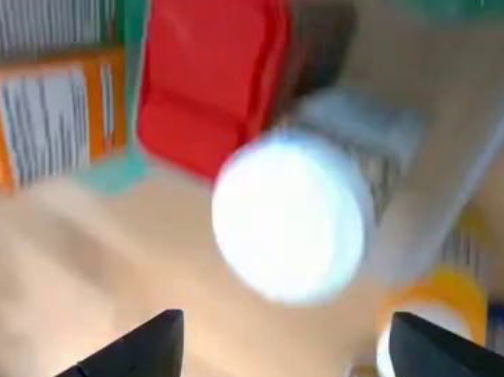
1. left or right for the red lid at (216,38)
left
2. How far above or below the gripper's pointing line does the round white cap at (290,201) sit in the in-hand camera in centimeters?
up 3 cm
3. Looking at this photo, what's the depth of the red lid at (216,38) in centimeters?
14 cm
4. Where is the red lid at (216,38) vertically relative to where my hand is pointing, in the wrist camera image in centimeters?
up 7 cm
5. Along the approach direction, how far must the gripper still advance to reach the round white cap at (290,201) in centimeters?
2 cm
